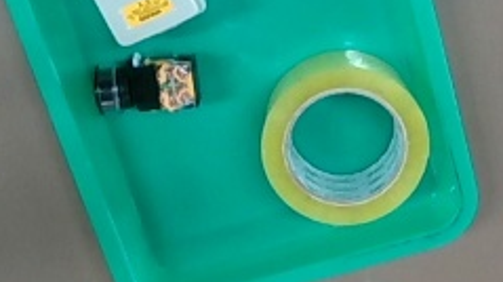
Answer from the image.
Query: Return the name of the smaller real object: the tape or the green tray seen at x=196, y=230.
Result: The tape
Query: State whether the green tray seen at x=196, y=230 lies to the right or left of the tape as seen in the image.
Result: Left
